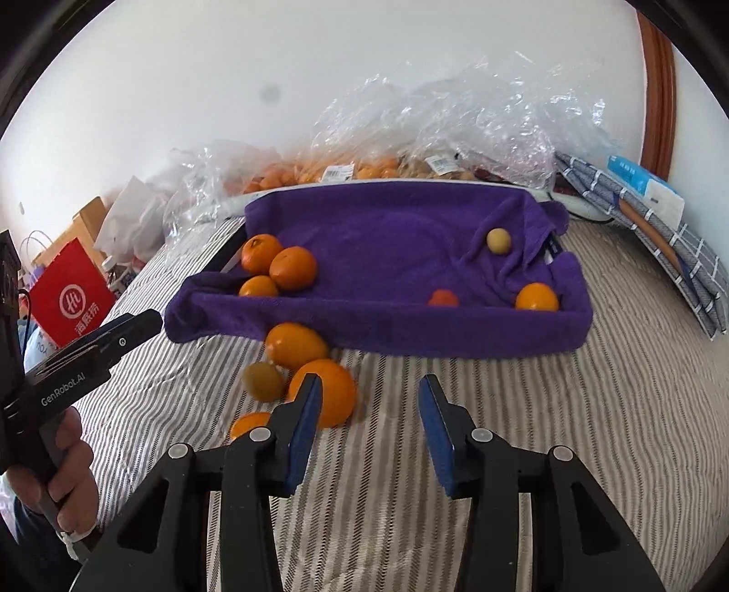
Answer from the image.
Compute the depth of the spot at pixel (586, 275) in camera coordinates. Approximately 0.218 metres.
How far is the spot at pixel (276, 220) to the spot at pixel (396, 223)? approx 0.151 metres
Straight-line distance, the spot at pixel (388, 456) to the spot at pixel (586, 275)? About 0.249 metres.
